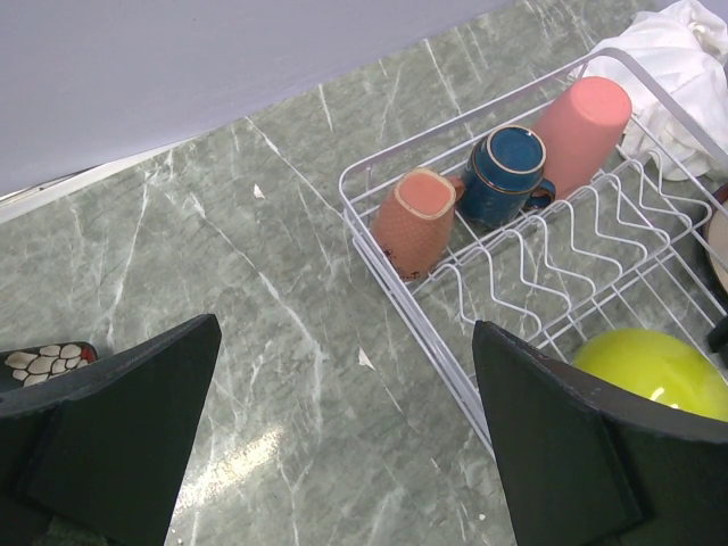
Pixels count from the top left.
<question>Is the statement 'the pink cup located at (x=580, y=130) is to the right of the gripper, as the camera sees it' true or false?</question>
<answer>true</answer>
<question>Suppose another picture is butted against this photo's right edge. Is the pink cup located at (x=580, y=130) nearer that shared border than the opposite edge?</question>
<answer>yes</answer>
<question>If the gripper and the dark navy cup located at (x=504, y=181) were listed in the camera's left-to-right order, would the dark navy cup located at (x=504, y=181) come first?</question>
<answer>no</answer>
